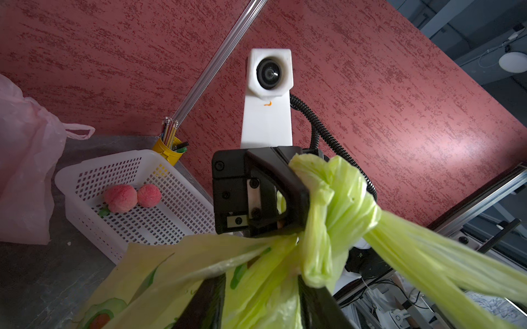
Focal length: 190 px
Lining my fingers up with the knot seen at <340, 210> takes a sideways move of 32 millimetres right.
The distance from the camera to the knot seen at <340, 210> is 76 millimetres.
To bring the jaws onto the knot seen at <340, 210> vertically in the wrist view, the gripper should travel 37 millimetres up.
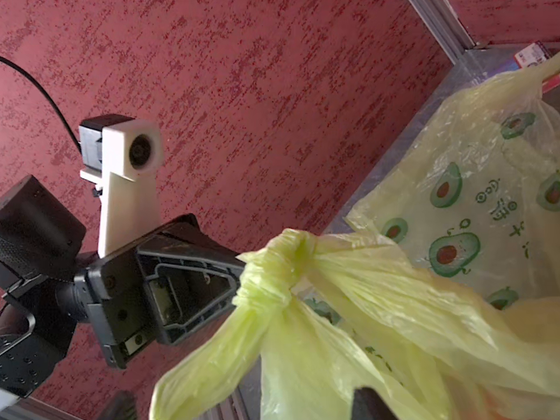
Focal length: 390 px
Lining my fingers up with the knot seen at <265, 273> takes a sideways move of 12 millimetres right.
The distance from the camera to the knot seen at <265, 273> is 193 millimetres.
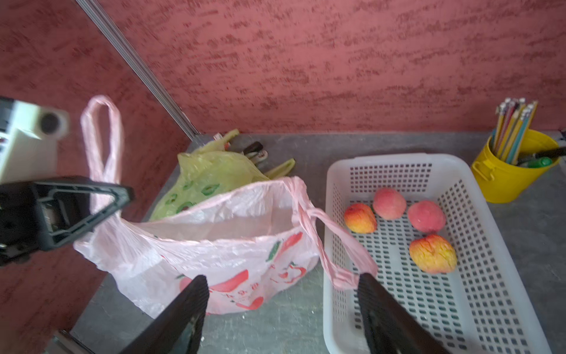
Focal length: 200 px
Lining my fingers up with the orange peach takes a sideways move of 169 millimetres right.
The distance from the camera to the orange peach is 420 millimetres.
